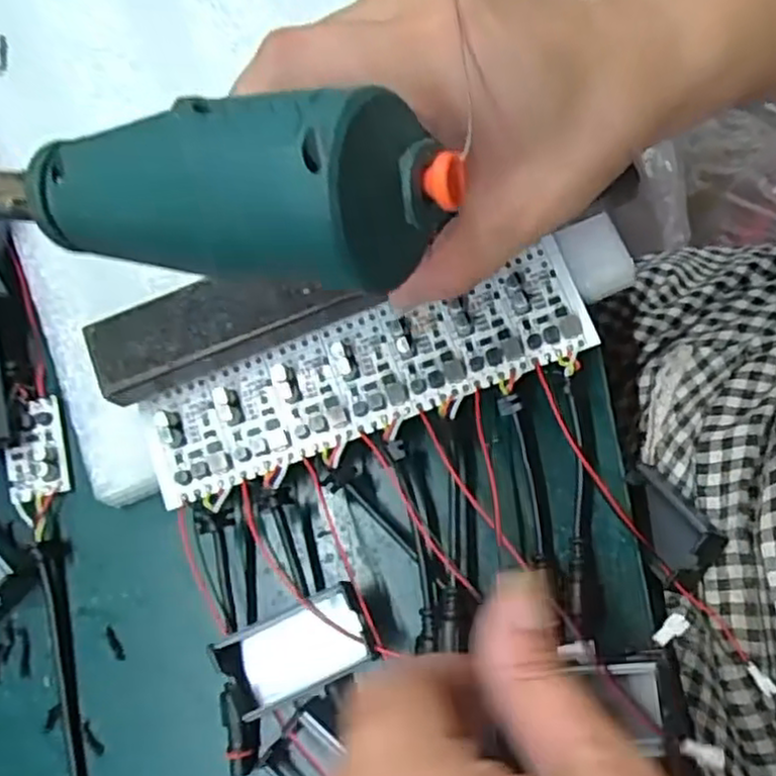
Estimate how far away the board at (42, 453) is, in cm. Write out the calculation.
Endpoints: (28, 400), (44, 499)
Real span ≈ 4.0 cm
Span in pixels = √((44 - 28)² + (499 - 400)²) = 100 px
Focal length ≈ 710 px
Depth = focal length · real span / span in pixels = 710 · 4.0 / 100 = 28.4 cm
